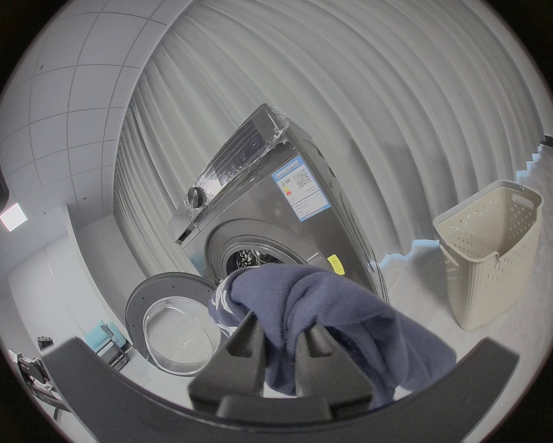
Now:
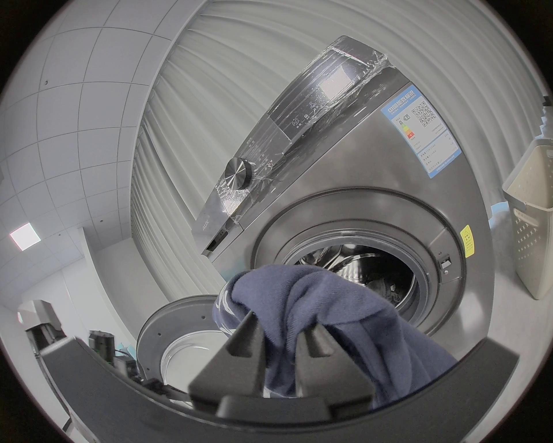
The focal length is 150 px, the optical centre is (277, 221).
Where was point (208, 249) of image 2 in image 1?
[180, 239]
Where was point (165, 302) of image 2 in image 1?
[144, 278]
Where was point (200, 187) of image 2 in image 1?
[180, 177]
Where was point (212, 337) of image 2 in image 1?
[178, 302]
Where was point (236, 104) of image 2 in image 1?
[217, 104]
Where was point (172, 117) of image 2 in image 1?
[159, 105]
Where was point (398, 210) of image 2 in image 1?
[283, 237]
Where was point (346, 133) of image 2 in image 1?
[251, 186]
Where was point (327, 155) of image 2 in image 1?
[241, 198]
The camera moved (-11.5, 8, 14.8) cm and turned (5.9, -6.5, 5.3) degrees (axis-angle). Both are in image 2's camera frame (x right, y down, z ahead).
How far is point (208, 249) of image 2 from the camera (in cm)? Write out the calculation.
Same point in image 1: (180, 239)
Lens distortion: too large to triangulate
Depth ≈ 40.4 cm
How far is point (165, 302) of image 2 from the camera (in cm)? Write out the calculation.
Same point in image 1: (144, 278)
Lens distortion: too large to triangulate
Depth ≈ 274.3 cm
